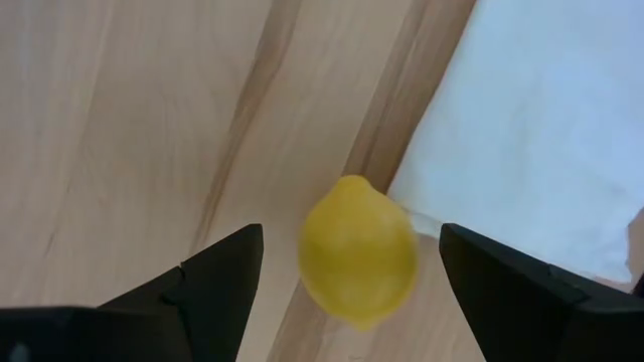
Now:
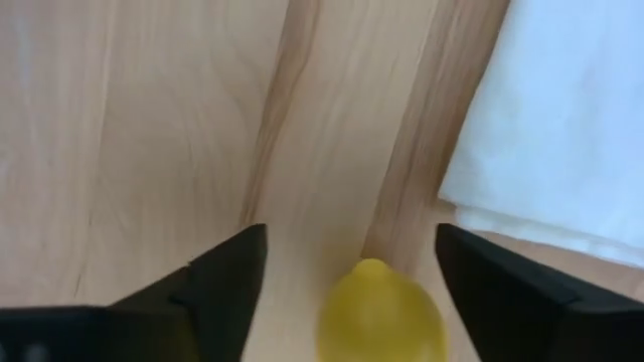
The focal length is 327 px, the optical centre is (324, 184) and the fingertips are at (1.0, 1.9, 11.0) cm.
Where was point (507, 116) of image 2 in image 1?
[450, 133]
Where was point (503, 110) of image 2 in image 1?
[447, 129]
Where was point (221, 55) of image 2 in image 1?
[204, 54]
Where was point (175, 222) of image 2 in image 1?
[148, 197]
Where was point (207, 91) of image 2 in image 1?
[188, 83]
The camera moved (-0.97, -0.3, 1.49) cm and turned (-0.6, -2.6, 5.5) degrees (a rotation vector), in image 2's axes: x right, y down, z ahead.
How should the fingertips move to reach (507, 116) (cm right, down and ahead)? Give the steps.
Same point in image 1: (450, 133)
Lens distortion: small
Corrected for the turn = (450, 133) rotated by (0.6, 2.6, -5.5) degrees = (462, 116)
Parallax in x = 462 − 507 = -45 px
Pixels from centre = 462 − 324 = 138 px
Depth = (focal length × move right − pixels from centre × move ahead) ÷ parallax = (327 × (-0.97) − 138 × 1.49) ÷ (-45) = (-317.19 − 205.62) ÷ (-45) = -522.81 ÷ (-45) = 11.6 cm
Right of the camera = (x − centre x) × depth ÷ focal length = (507 − 324) × 11.6 ÷ 327 = 6.5 cm
Down from the camera = (y − centre y) × depth ÷ focal length = (116 − 184) × 11.6 ÷ 327 = -2.4 cm
Offset = (right, down, depth) − fingertips = (6.5, -2.4, 11.6) − (1.0, 1.9, 11.0) = (5.5, -4.3, 0.6) cm
Is that point where the fingertips would close? no
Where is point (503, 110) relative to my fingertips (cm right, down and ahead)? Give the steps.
Same point in image 1: (447, 129)
Lens distortion: small
Corrected for the turn = (447, 129) rotated by (0.6, 2.6, -5.5) degrees = (458, 112)
Parallax in x = 458 − 503 = -45 px
Pixels from centre = 458 − 324 = 134 px
Depth = (focal length × move right − pixels from centre × move ahead) ÷ parallax = (327 × (-0.97) − 134 × 1.49) ÷ (-45) = (-317.19 − 199.66) ÷ (-45) = -516.85 ÷ (-45) = 11.5 cm
Right of the camera = (x − centre x) × depth ÷ focal length = (503 − 324) × 11.5 ÷ 327 = 6.3 cm
Down from the camera = (y − centre y) × depth ÷ focal length = (110 − 184) × 11.5 ÷ 327 = -2.6 cm
Offset = (right, down, depth) − fingertips = (6.3, -2.6, 11.5) − (1.0, 1.9, 11.0) = (5.3, -4.5, 0.5) cm
Is that point where the fingertips would close? no
